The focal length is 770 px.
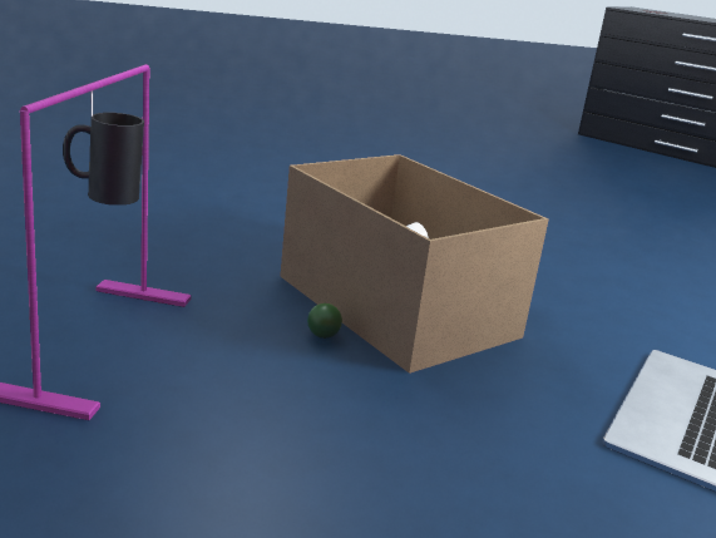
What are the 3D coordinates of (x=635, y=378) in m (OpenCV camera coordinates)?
(0.447, 0.175, 1.266)

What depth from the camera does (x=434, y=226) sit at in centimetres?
147.5

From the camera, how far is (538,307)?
57.82 inches

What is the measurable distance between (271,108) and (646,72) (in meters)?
1.332

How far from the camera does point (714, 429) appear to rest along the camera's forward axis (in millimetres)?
1129

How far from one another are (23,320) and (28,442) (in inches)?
12.50

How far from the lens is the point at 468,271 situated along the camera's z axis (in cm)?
118.8

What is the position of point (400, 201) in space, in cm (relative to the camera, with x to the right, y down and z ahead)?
(8.5, -13.6, 154.3)

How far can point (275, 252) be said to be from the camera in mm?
1566

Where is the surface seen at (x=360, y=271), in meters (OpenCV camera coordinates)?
(0.004, 0.004, 1.256)

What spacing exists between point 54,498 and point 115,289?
50.8cm

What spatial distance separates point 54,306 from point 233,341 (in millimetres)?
308

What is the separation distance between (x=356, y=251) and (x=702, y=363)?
626 millimetres

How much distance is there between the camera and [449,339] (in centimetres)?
122.5

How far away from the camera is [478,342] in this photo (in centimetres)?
127.6

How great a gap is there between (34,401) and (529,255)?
0.775 m

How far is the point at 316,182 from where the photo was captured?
1.316 m

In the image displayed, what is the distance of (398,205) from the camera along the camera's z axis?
155.1cm
